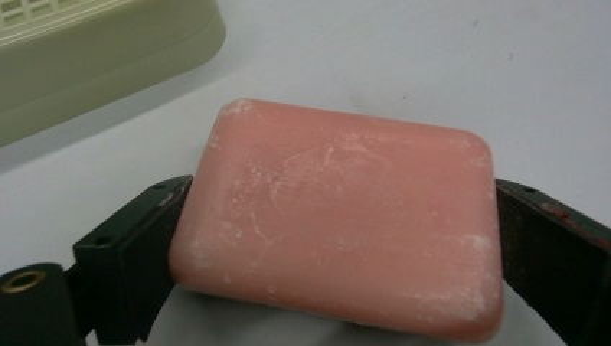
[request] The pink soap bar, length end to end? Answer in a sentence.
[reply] The length of the pink soap bar is about 6.9 cm.
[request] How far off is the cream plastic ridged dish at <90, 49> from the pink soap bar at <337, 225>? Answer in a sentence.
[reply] The segment joining the pink soap bar at <337, 225> and the cream plastic ridged dish at <90, 49> has a length of 10.1 cm.
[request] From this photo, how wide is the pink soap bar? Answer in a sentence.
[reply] The width of the pink soap bar is 4.7 cm.
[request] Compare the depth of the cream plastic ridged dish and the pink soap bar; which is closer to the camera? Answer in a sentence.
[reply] Weighing the cream plastic ridged dish against the pink soap bar for camera distance, the nearer is the pink soap bar.
